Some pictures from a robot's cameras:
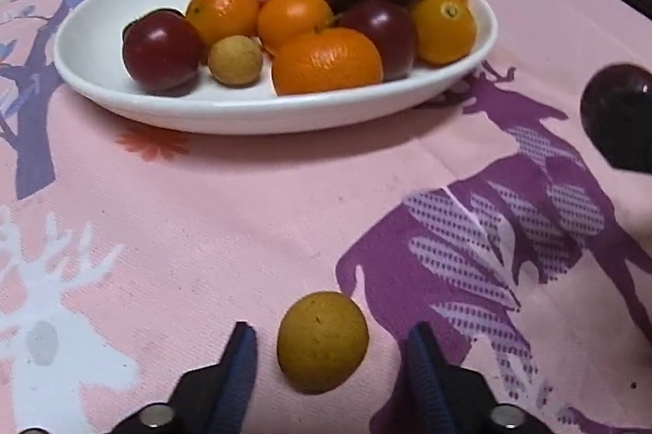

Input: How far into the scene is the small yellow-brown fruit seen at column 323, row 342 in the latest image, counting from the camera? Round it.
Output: I'd say 11 centimetres.
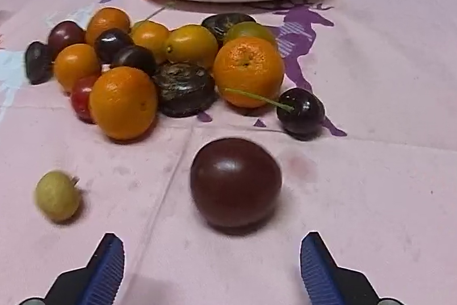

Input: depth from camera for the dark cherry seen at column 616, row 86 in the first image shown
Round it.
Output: Approximately 8 centimetres.
